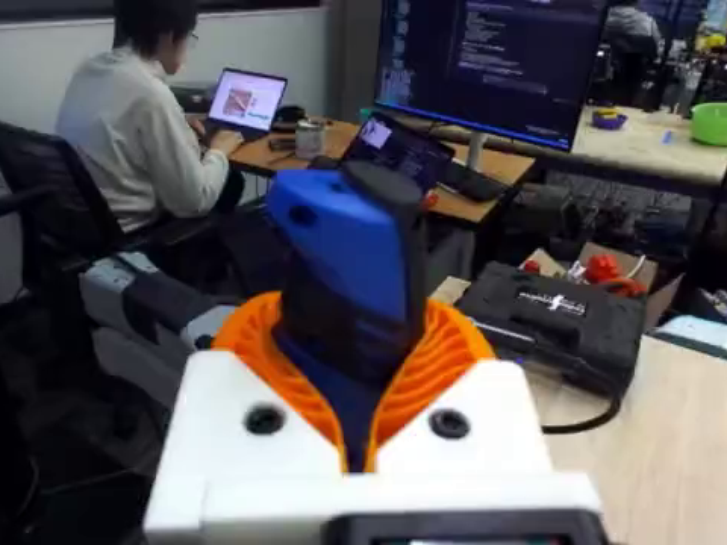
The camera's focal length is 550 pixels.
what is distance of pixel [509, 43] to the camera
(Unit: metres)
1.404 metres
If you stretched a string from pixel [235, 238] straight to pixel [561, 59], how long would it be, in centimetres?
88.7 centimetres
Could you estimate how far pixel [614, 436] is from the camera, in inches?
24.8 inches
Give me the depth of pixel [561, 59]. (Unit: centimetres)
133.8 centimetres
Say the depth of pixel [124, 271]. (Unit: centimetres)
50.6 centimetres
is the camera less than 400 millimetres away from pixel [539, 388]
No
